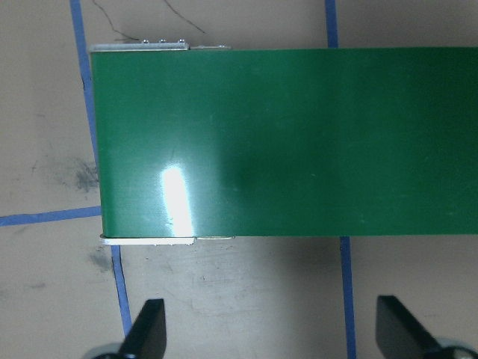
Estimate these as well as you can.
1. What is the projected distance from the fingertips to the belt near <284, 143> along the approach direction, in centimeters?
12.7
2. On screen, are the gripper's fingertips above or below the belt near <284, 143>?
below
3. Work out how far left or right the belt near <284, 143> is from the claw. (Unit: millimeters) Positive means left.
-22
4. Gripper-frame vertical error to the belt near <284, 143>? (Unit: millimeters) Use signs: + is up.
75
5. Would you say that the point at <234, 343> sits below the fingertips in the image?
yes
